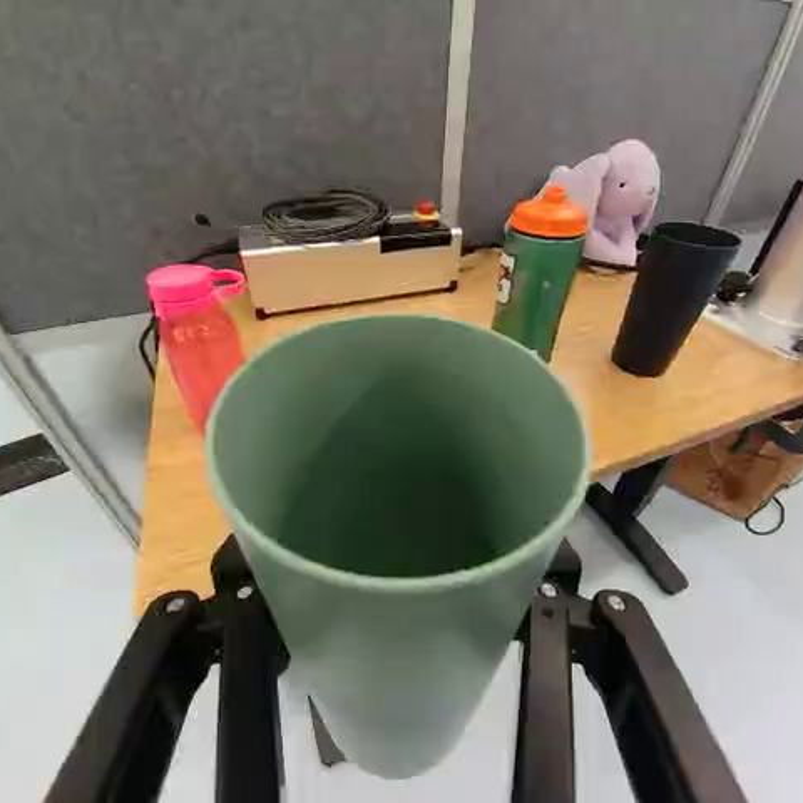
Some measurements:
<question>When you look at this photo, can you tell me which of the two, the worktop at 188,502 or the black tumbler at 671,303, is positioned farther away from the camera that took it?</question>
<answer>the black tumbler</answer>
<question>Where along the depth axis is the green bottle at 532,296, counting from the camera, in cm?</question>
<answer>40.2 centimetres</answer>
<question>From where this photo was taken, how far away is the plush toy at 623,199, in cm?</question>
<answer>71.0 centimetres</answer>
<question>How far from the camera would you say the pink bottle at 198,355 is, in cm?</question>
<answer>35.6 centimetres</answer>
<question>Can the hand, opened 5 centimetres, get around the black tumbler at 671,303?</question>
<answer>no</answer>
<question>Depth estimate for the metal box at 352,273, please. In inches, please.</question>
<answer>25.5 inches</answer>
